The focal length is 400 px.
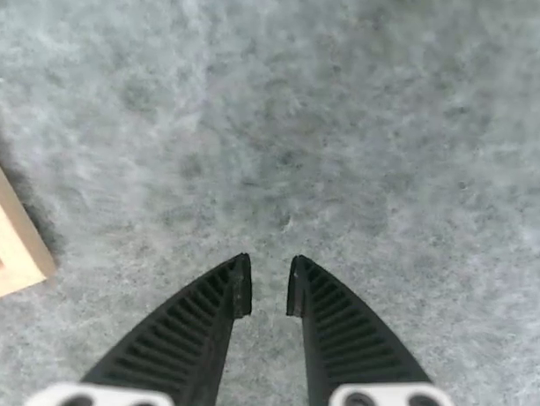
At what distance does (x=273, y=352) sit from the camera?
15.1 cm

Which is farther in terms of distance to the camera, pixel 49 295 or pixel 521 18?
pixel 49 295

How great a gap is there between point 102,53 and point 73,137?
2.8 cm

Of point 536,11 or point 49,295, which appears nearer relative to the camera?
point 536,11

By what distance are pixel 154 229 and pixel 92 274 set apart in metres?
0.029

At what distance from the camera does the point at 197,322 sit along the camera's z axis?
9.8 centimetres

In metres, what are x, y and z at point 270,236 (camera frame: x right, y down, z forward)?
(0.000, 0.012, 0.138)

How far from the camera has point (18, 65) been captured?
0.406ft

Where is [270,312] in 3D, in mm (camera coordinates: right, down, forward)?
(0, 41, 147)

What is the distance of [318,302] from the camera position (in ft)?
0.340

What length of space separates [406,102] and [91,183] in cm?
10.5

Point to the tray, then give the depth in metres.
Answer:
[9,249], 0.131 metres

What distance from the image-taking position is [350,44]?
4.70 inches

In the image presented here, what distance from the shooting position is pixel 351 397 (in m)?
0.072

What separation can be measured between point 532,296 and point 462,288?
27mm

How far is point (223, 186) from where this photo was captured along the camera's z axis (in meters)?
0.133

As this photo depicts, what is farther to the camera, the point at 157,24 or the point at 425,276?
the point at 425,276

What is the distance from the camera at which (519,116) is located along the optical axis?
0.125 meters
